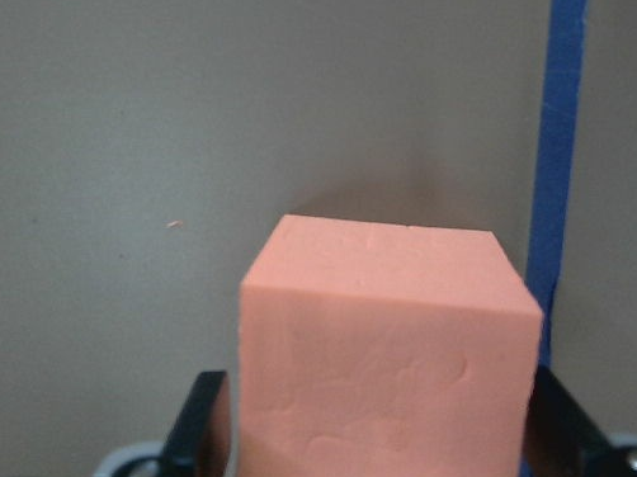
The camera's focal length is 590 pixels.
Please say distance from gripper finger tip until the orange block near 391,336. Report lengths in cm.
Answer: It measures 5.2 centimetres.
